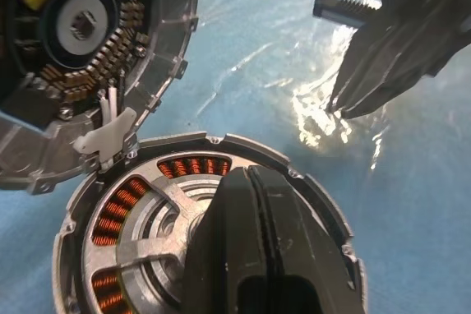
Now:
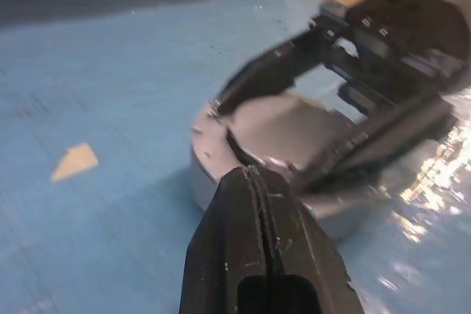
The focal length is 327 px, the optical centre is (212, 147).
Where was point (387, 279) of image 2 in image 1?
out of view
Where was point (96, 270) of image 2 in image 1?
out of view
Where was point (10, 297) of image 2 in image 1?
out of view
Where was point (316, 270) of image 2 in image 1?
on the gripper
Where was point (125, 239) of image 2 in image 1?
out of view
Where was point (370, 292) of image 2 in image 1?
out of view
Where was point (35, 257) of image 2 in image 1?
out of view
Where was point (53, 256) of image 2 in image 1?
out of view
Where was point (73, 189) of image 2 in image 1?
out of view
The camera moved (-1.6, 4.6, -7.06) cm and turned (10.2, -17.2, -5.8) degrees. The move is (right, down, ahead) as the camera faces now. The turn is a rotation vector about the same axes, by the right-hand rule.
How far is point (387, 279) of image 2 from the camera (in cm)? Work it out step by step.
Same point in image 1: out of view, so can't triangulate
Estimated depth: about 14.9 cm
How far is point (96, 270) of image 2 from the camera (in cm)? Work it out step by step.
Same point in image 1: out of view, so can't triangulate
Estimated depth: about 13.9 cm
